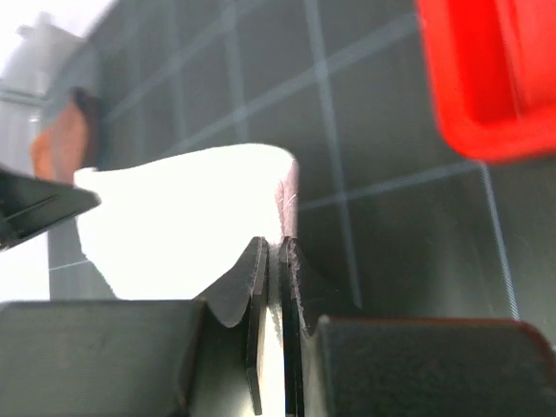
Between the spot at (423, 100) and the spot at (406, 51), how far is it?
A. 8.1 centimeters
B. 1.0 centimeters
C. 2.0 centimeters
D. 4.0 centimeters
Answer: D
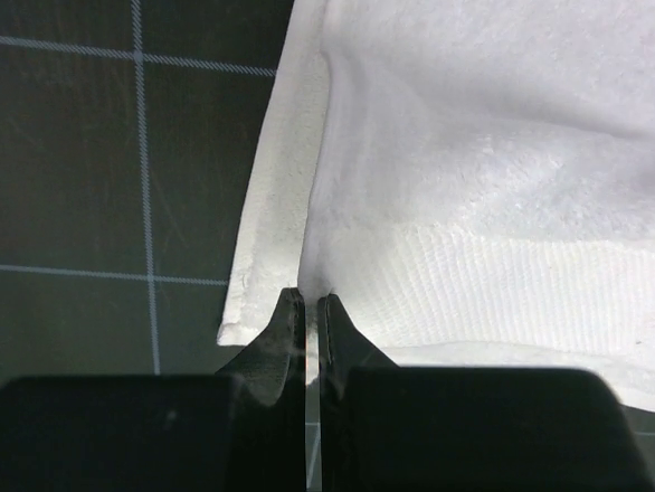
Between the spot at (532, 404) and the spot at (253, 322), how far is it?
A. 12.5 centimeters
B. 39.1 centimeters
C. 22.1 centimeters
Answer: C
